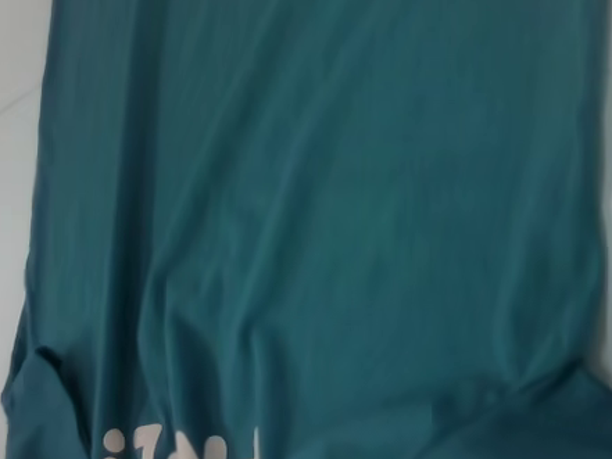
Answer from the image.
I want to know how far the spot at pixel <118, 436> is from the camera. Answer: 49.6cm
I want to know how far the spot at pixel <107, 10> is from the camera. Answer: 65.1cm
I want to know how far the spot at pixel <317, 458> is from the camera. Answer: 36.9cm
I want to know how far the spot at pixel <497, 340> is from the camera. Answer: 31.9cm
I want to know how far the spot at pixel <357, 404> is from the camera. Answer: 36.4cm
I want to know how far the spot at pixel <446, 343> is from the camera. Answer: 33.7cm
